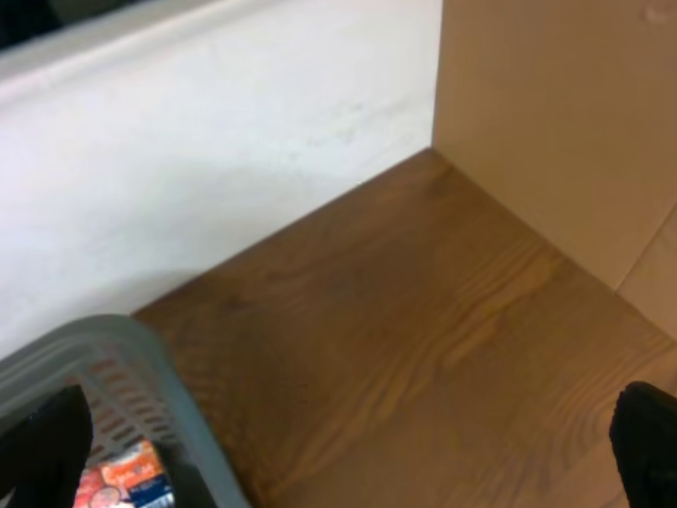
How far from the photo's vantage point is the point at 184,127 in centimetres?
58.1

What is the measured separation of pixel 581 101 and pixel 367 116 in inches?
12.38

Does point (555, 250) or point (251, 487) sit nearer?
point (251, 487)

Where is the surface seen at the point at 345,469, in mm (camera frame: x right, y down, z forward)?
(9, 262, 566)

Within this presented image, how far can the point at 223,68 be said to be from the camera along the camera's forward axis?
1.834 ft

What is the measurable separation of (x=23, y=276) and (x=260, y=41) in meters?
0.410

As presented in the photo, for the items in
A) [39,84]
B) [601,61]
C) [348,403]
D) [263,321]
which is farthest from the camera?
[263,321]

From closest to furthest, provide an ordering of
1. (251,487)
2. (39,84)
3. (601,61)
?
(39,84), (601,61), (251,487)

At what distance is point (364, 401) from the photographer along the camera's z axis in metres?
0.613

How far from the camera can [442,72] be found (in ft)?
2.489

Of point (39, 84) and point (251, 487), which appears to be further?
point (251, 487)

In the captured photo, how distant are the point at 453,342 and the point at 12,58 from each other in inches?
23.71

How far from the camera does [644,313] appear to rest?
639mm

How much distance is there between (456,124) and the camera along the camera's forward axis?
79.4cm

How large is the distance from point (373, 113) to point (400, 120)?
0.232 feet

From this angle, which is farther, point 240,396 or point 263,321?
point 263,321

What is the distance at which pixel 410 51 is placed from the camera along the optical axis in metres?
0.710

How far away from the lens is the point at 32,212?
0.543 meters

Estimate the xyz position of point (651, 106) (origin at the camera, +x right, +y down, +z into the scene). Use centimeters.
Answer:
(34.2, -16.1, 49.3)

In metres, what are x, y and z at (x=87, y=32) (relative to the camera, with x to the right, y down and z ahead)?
(-0.255, -0.226, 0.484)

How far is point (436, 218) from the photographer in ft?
2.575

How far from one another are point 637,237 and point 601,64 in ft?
0.741

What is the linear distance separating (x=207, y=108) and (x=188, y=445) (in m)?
0.406
